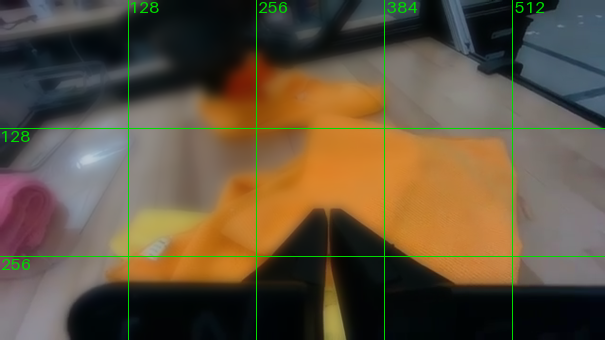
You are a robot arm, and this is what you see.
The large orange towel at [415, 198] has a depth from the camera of 0.23 m.
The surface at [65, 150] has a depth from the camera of 0.43 m.
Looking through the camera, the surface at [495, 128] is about 0.36 m away.
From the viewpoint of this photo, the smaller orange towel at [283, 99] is 0.40 m away.
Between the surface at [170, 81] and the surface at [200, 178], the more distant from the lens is the surface at [170, 81].
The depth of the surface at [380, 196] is 0.23 m.
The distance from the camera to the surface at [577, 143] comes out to 0.33 m.
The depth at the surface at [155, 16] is 0.29 m.
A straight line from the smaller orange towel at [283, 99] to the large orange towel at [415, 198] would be 0.24 m long.
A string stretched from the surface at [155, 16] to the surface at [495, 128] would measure 0.39 m.
